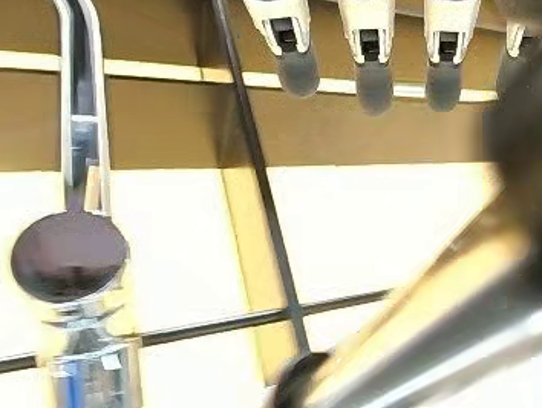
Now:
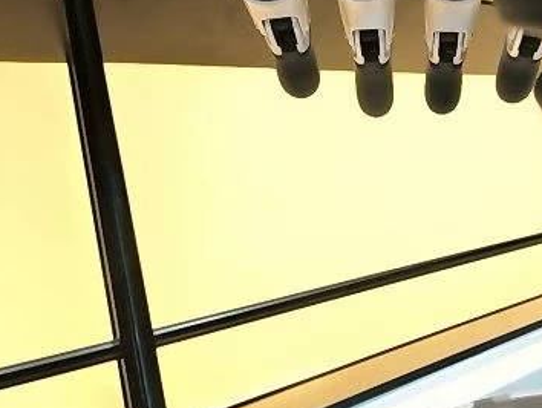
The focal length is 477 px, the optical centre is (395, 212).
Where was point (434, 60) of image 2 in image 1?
on the gripper
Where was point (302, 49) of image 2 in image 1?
on the gripper
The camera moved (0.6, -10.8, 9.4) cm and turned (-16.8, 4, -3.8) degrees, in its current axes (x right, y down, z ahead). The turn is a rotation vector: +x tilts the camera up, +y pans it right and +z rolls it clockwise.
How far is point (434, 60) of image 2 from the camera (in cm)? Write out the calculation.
In image 1: it moves with the camera, so can't triangulate
Depth by eye ≈ 17.3 cm
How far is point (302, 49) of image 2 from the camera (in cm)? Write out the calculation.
In image 1: it moves with the camera, so can't triangulate
Depth by eye ≈ 16.1 cm
